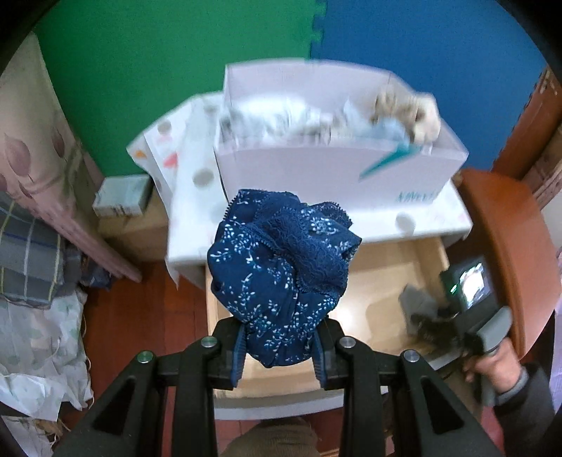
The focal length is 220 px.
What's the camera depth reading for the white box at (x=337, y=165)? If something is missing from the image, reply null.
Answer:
184 millimetres.
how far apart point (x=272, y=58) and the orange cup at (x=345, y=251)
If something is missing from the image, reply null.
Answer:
null
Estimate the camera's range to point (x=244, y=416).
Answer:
Roughly 183 millimetres.
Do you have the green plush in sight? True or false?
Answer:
False.
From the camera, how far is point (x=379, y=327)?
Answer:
Point (x=379, y=327) sits about 329 millimetres away.
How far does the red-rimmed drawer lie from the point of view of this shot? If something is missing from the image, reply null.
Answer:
null
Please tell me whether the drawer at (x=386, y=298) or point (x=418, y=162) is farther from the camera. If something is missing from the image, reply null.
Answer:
That's the drawer at (x=386, y=298).
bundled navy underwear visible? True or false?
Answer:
True.
